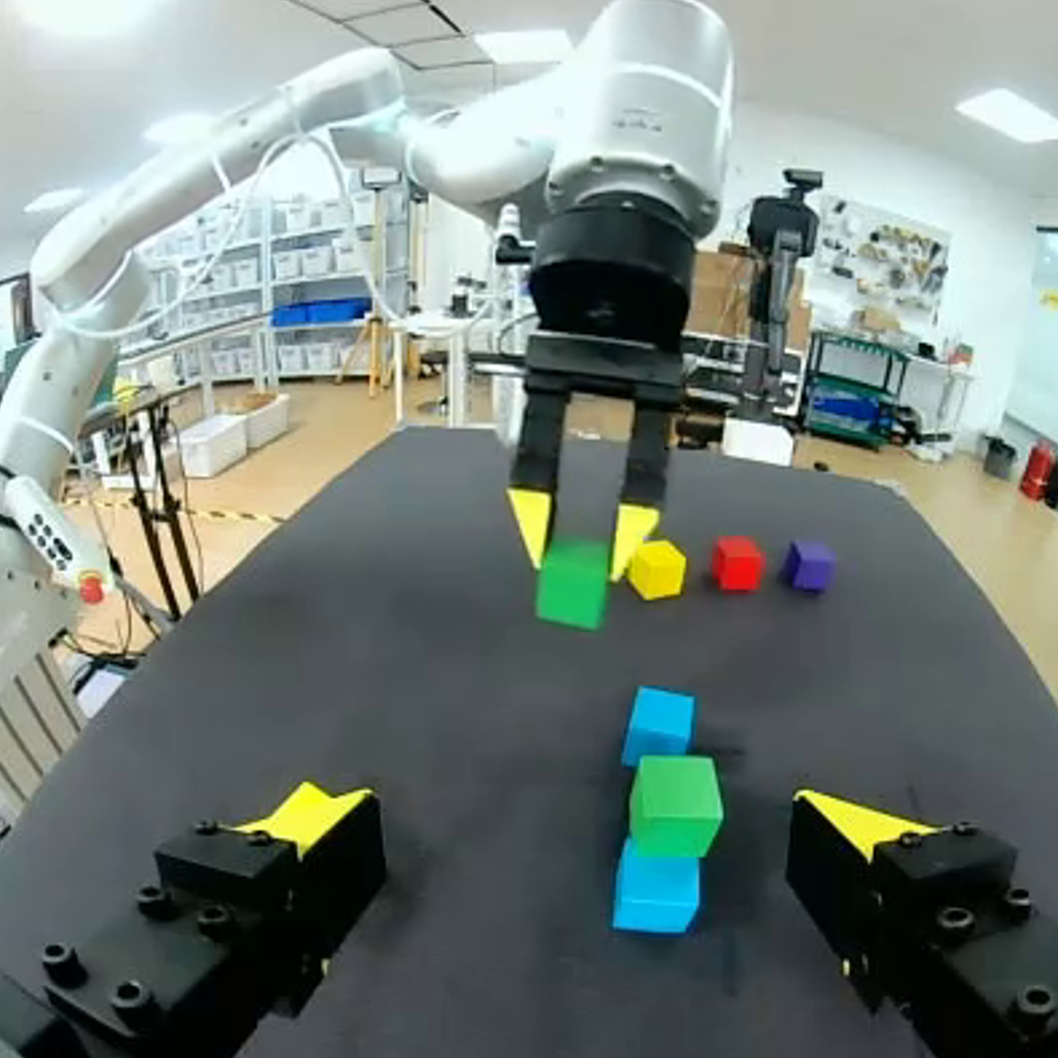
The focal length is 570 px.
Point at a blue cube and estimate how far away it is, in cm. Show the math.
Pixel: (662, 716)
Opposite edges: (627, 724), (690, 736)
Span in pixels = √((690 - 627)² + (736 - 724)²) = 64 px
Actual span ≈ 3.1 cm
Depth = focal length · actual span / span in pixels = 570 · 3.1 / 64 = 27.6 cm
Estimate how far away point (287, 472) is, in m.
2.448
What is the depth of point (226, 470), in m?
2.464
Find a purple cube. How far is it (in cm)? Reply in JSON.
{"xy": [807, 561], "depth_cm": 43.6}
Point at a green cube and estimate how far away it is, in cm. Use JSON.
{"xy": [676, 810], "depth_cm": 19.5}
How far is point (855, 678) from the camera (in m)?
0.359
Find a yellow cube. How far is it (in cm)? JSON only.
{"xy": [657, 566], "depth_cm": 40.6}
